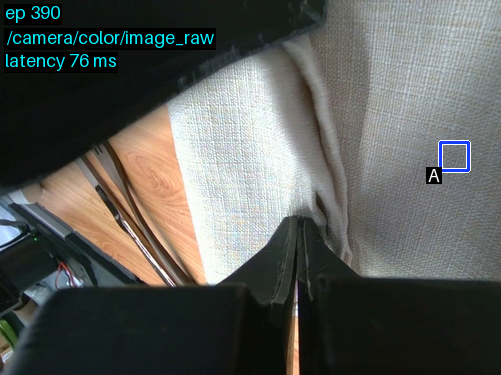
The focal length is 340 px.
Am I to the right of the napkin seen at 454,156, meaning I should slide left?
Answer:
No.
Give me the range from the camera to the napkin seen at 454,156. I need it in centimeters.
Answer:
About 9.7 centimeters.
